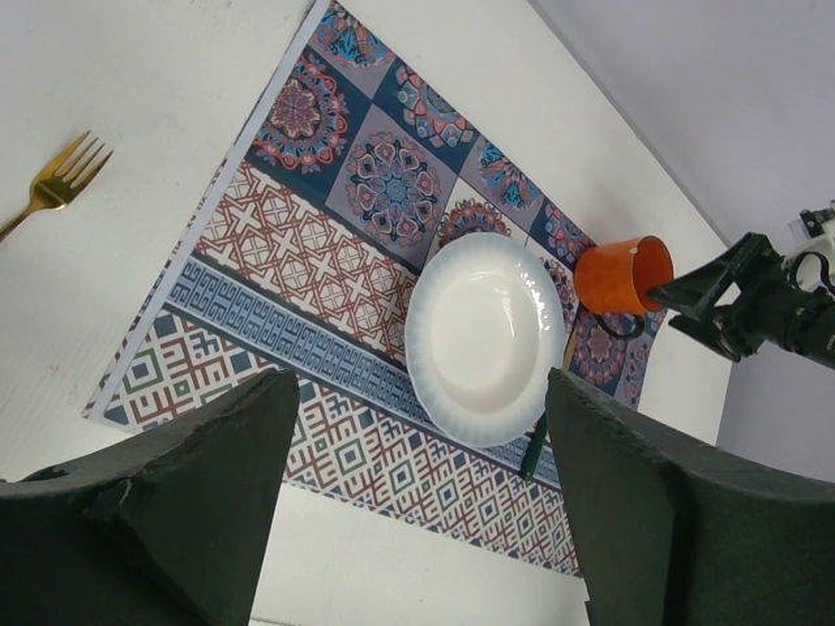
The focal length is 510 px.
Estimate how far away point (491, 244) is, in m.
0.506
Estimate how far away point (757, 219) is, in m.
0.842
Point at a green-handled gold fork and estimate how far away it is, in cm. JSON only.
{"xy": [68, 175], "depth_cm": 33.7}
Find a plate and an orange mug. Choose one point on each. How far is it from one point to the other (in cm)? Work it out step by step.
Plate: pixel (485, 326), depth ~ 53.4 cm
Orange mug: pixel (616, 274), depth ~ 57.3 cm
Difference across the image ~ 16.3 cm
Depth difference = 57.3 - 53.4 = 3.9 cm
Distance = sqrt(difference across the image**2 + depth difference**2) = sqrt(16.3**2 + 3.9**2) = 16.8 cm
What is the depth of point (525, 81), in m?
0.596
